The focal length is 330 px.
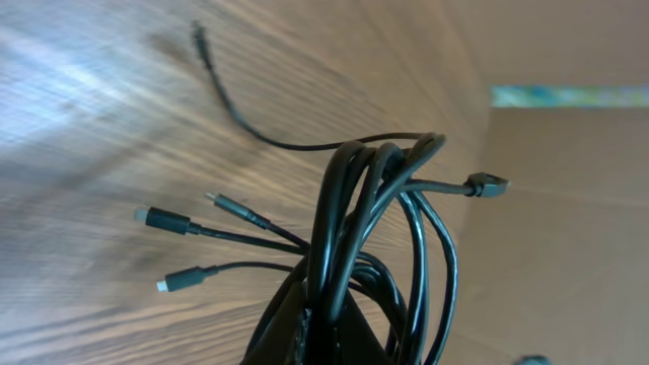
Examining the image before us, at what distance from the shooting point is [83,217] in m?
0.226

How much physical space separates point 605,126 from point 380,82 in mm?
607

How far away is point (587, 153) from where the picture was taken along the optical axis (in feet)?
2.420

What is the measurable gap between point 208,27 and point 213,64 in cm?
2.9

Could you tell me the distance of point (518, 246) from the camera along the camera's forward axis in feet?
2.520

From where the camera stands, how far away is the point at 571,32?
0.583 m

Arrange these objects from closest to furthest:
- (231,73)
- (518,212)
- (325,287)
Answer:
1. (325,287)
2. (231,73)
3. (518,212)

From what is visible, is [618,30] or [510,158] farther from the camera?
[510,158]

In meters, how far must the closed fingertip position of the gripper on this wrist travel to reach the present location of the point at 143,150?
0.213

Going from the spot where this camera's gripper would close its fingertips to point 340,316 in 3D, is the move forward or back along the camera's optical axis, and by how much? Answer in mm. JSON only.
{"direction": "back", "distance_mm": 23}

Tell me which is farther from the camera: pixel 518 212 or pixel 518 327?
pixel 518 212

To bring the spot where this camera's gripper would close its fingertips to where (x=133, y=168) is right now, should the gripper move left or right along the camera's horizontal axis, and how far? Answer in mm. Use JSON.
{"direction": "left", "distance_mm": 142}

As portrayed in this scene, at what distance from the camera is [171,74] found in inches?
10.01

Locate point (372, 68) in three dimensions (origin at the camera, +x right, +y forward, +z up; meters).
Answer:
(0.065, 0.452, 0.157)

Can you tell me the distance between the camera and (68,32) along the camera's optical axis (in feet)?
0.669

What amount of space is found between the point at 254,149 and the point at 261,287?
152mm

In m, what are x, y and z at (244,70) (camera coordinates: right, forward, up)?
(-0.074, 0.302, 0.103)

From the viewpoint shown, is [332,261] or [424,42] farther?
[424,42]

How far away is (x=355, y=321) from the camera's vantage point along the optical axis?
69 mm

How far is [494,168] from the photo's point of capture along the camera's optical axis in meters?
0.847

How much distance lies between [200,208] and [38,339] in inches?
5.35

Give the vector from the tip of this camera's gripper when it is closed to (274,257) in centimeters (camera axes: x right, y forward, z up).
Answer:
(-5.6, 27.3, -4.9)

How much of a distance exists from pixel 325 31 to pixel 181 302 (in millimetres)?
315

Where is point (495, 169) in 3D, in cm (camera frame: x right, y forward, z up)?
(43.6, 84.4, 3.4)

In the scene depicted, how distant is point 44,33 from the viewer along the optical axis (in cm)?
19.6

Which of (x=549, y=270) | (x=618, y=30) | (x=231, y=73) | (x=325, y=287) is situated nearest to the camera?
(x=325, y=287)

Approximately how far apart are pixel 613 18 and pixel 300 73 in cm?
54.1
